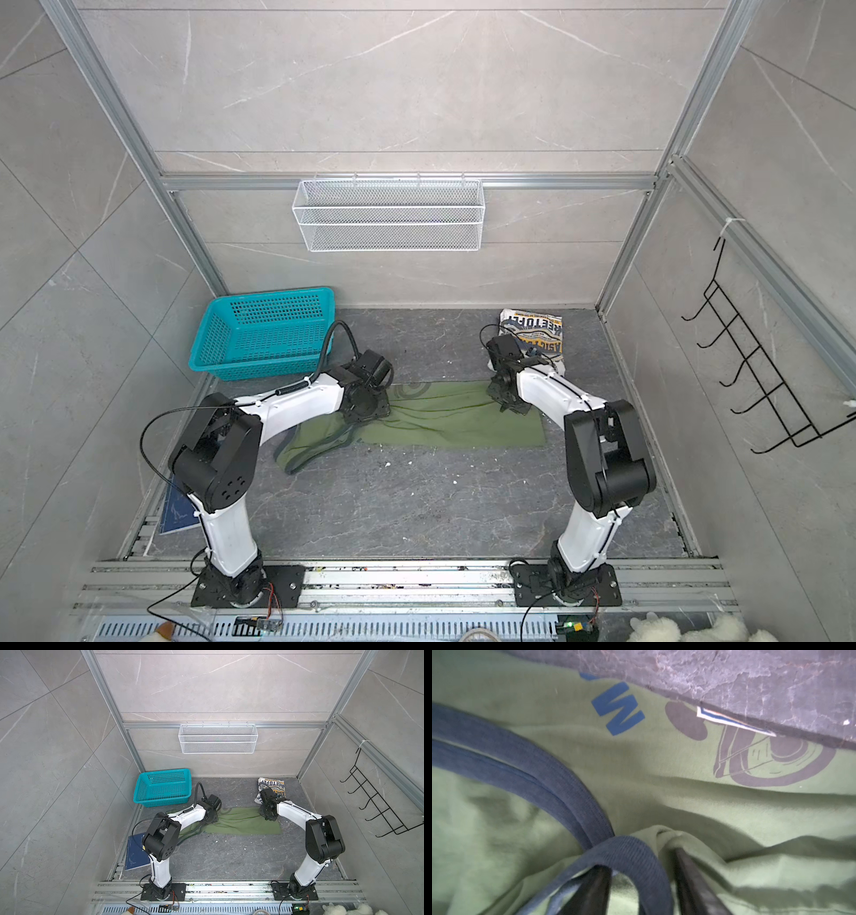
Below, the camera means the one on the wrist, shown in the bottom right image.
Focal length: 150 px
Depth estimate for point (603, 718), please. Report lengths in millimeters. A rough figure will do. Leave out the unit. 107
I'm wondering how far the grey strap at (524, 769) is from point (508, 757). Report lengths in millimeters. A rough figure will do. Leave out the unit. 12
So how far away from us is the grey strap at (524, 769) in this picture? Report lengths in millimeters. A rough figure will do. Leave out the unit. 100
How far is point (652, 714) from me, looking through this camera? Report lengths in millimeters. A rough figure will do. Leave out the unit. 112
